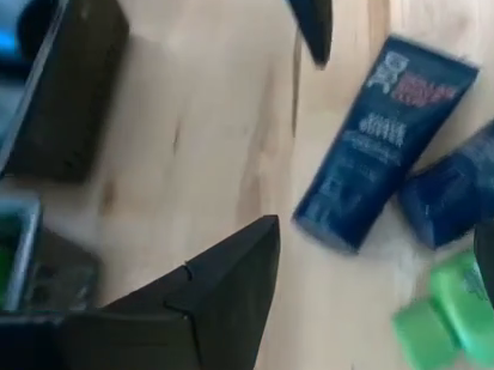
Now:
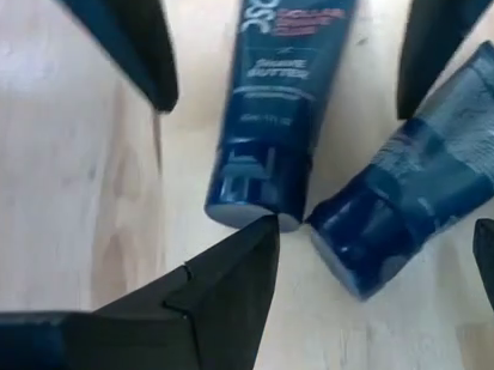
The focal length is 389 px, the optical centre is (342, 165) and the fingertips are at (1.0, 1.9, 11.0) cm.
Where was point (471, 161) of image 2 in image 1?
out of view
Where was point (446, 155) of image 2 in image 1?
out of view
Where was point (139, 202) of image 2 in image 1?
[276, 157]
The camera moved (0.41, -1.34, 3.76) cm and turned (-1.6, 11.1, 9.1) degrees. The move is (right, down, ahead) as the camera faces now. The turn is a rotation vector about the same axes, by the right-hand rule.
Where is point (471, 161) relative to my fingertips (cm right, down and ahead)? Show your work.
In image 1: out of view, so can't triangulate
Estimated depth ≈ 11.9 cm
Right of the camera = (x - centre x) * depth / focal length = (471 - 342) * 11.9 / 389 = 3.9 cm
Down from the camera = (y - centre y) * depth / focal length = (161 - 165) * 11.9 / 389 = -0.1 cm
From the fingertips = (right, down, depth) - fingertips = (3.9, -0.1, 11.9) - (1.0, 1.9, 11.0) = (2.9, -2.0, 0.9) cm
Between the fingers? no
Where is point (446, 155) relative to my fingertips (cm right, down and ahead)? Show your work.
In image 1: out of view, so can't triangulate
Estimated depth ≈ 11.9 cm
Right of the camera = (x - centre x) * depth / focal length = (446 - 342) * 11.9 / 389 = 3.2 cm
Down from the camera = (y - centre y) * depth / focal length = (155 - 165) * 11.9 / 389 = -0.3 cm
From the fingertips = (right, down, depth) - fingertips = (3.2, -0.3, 11.9) - (1.0, 1.9, 11.0) = (2.2, -2.2, 0.9) cm
Between the fingers? no
